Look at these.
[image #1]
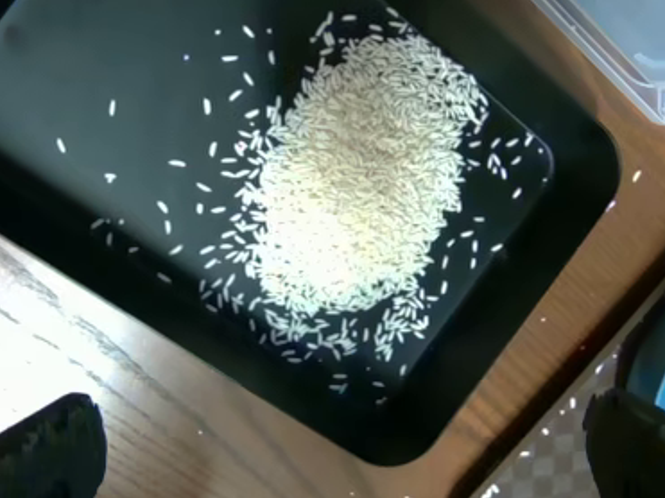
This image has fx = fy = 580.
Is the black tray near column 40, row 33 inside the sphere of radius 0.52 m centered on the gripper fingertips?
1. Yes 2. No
1.
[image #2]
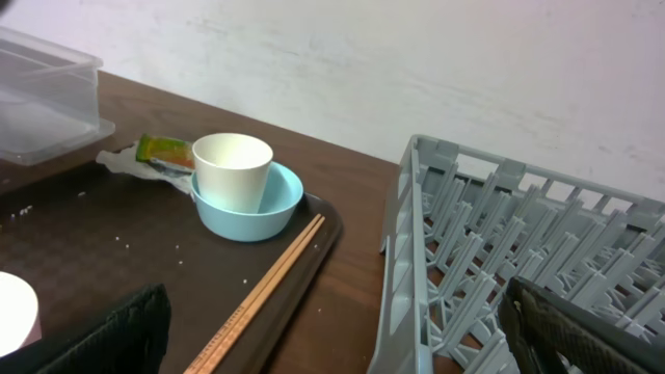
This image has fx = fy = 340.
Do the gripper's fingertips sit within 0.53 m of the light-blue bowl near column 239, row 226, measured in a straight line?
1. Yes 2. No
1.
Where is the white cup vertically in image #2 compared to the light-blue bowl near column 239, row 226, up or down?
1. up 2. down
1.
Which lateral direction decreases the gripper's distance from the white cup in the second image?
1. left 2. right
1.
